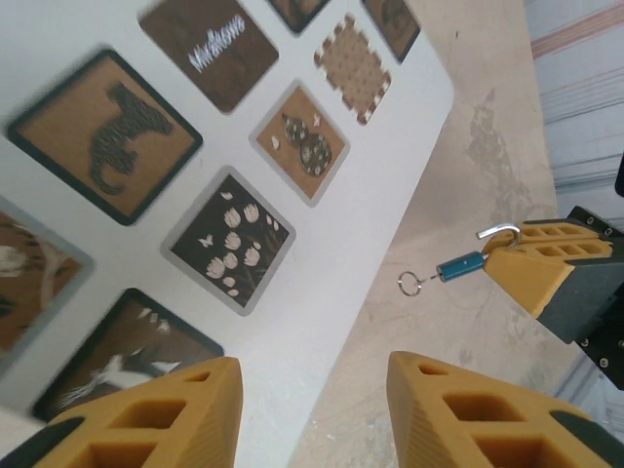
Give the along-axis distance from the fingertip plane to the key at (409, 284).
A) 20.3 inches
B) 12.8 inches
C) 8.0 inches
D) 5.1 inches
C)
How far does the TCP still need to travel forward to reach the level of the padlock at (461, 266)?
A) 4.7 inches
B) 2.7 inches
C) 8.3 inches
A)
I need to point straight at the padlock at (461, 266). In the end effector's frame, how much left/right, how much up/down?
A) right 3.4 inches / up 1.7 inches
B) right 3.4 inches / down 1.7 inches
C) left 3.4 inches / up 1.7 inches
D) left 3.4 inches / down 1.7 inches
B)
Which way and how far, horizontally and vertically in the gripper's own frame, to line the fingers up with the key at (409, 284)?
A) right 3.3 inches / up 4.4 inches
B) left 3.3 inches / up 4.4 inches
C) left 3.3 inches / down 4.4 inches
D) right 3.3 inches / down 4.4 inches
D)
